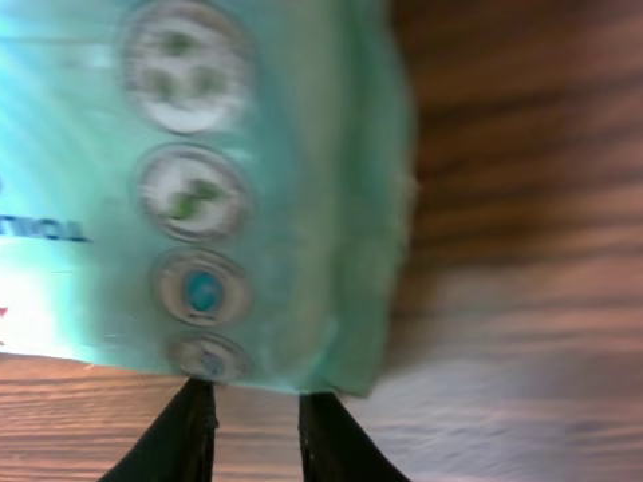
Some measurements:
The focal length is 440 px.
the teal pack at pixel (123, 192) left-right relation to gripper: left
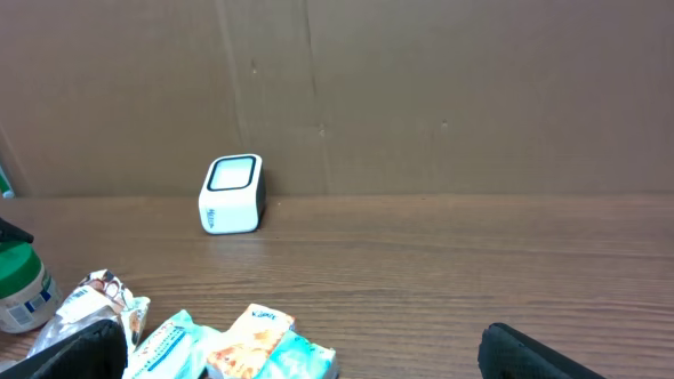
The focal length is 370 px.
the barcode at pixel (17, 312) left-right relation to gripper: left
